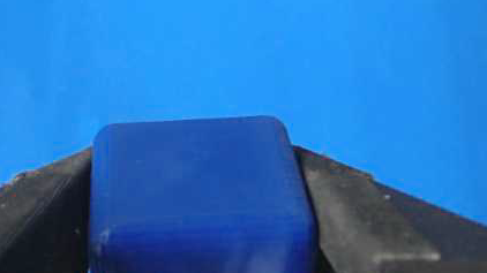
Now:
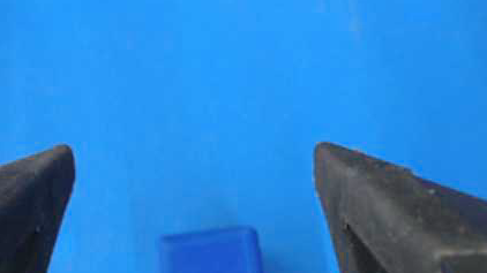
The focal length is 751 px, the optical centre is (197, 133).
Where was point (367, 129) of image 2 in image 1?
[336, 21]
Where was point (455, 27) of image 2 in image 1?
out of view
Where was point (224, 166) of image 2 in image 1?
[215, 39]
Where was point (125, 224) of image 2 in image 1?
[129, 77]
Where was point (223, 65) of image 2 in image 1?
out of view
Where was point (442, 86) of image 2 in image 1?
out of view
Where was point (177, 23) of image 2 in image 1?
out of view
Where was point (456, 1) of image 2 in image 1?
out of view
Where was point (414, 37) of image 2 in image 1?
out of view
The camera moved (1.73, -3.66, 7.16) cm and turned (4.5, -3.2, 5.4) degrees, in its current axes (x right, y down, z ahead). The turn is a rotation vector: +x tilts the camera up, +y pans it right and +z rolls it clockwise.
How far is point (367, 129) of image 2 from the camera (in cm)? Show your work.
In image 1: (336, 21)
Lens distortion: small
Without the rotation = (336, 21) rotated by (-4.5, 3.2, -5.4) degrees = (370, 65)
Disparity in y = 65 − 129 = -64 px
Pixels from centre = 65 − 133 = -68 px
Depth = (focal length × move down − pixels from centre × move ahead) ÷ disparity = (751 × (-3.66) − (-68) × 7.16) ÷ (-64) = (-2748.66 − (-486.88)) ÷ (-64) = -2261.78 ÷ (-64) = 35.3 cm
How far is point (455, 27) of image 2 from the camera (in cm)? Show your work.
In image 1: out of view, so can't triangulate
Depth by eye ≈ 37.0 cm
